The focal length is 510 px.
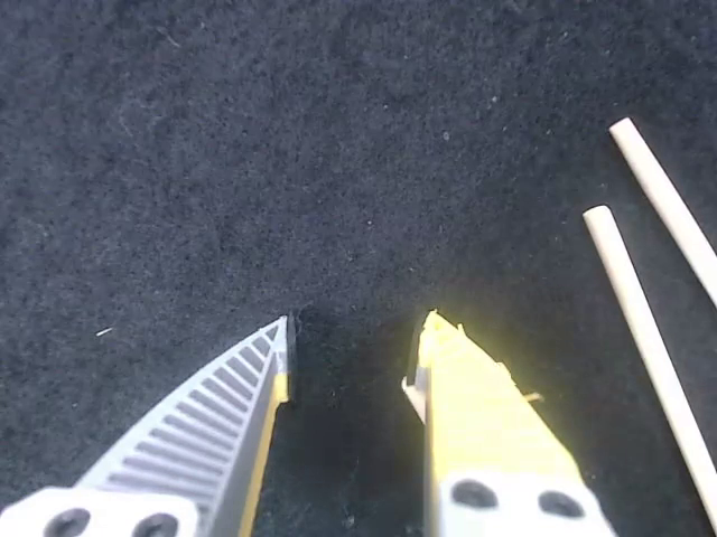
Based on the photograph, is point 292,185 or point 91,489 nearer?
point 91,489

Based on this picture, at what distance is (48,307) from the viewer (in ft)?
0.388

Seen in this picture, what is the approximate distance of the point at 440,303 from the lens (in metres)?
0.126

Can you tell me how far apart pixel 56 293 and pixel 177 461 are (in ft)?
0.199

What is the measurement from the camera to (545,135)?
0.407 ft

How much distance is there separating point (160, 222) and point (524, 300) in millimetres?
90

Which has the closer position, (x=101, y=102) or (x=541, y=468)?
(x=541, y=468)

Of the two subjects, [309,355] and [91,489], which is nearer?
[91,489]

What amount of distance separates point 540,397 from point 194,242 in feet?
0.310

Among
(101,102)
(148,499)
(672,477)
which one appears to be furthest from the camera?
(672,477)

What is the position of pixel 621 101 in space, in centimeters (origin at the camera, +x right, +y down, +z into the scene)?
(6.7, -3.9, 12.5)

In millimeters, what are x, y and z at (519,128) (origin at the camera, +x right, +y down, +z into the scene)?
(42, -32, 123)

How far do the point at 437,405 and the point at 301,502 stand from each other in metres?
0.057

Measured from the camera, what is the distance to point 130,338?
120 millimetres

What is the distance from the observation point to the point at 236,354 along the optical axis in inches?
4.18

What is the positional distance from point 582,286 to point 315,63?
8.5cm

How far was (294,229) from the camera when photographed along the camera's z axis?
0.121 m

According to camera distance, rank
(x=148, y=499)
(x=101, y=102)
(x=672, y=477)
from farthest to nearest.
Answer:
(x=672, y=477) > (x=101, y=102) > (x=148, y=499)

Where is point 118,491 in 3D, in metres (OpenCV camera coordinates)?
(-0.032, 0.033, 0.073)

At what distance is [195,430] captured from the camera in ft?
0.283

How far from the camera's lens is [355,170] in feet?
0.397

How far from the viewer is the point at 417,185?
0.123 m
